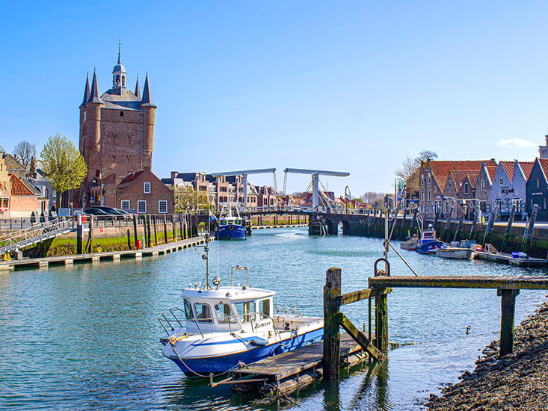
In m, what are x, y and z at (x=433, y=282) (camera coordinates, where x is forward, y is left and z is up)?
(16.61, -4.59, -2.22)

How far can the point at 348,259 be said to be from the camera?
174ft

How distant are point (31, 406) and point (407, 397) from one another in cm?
987

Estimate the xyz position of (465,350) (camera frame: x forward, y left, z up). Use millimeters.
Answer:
(19871, -6568, -4967)

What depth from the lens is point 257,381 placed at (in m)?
14.8

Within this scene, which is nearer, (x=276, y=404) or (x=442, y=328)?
(x=276, y=404)

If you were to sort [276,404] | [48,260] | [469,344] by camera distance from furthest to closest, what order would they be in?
[48,260] > [469,344] > [276,404]

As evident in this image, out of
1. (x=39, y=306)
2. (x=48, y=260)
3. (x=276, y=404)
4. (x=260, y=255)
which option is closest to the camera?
(x=276, y=404)

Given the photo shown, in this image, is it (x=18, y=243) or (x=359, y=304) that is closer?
(x=359, y=304)

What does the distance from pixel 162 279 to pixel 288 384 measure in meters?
24.0

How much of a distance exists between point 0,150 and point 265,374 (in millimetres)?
52336

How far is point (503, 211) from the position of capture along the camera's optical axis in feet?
222

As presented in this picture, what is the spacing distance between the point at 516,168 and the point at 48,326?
5684cm

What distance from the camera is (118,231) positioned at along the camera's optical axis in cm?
5319

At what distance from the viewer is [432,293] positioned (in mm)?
31498

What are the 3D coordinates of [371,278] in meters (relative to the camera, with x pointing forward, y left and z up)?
(17.16, -2.91, -2.17)

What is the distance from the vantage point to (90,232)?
49.1 m

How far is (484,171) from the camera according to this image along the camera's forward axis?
74.9 m

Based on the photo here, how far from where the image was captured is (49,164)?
222 ft

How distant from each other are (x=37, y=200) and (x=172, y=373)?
2413 inches

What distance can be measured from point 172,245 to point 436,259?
93.1 ft

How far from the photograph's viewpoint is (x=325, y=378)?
15.8m

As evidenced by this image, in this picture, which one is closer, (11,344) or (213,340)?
(213,340)
